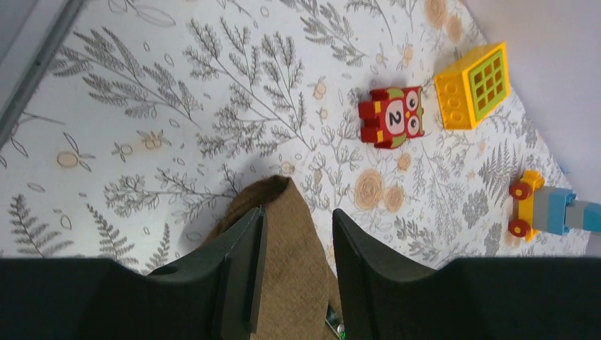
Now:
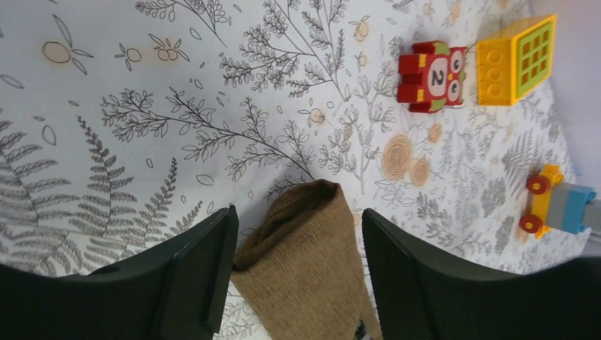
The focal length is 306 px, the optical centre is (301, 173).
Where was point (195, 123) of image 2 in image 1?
[181, 193]
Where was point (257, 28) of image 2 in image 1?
[226, 108]
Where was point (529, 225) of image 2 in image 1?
[517, 230]
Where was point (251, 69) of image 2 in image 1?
[224, 141]
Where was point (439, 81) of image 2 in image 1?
[397, 121]
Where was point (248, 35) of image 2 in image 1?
[218, 115]
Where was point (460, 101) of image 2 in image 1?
[421, 133]
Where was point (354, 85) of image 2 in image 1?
[319, 136]
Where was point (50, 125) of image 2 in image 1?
[66, 214]
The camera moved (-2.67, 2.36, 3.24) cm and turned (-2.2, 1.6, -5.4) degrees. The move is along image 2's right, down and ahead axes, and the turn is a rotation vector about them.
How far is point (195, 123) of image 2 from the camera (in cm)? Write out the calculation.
Match in image 1: (181, 193)
Lens distortion: small
Corrected for the turn = (181, 193) rotated by (2.2, -1.6, 5.4) degrees = (170, 170)
Shift in y = 170 - 123 = 47 px
Pixels from centre = 170 - 173 = -3 px
Depth = (focal length * move down - pixels from centre * move ahead) / shift = (306 * 2.36 - (-3) * 3.24) / 47 = (722.16 - (-9.72)) / 47 = 731.88 / 47 = 15.6 cm
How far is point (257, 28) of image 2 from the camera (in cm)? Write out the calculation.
Match in image 1: (226, 108)
Lens distortion: small
Corrected for the turn = (226, 108) rotated by (2.2, -1.6, 5.4) degrees = (223, 88)
Shift in y = 88 - 28 = 60 px
Pixels from centre = 88 - 173 = -85 px
Depth = (focal length * move down - pixels from centre * move ahead) / shift = (306 * 2.36 - (-85) * 3.24) / 60 = (722.16 - (-275.4)) / 60 = 997.56 / 60 = 16.6 cm
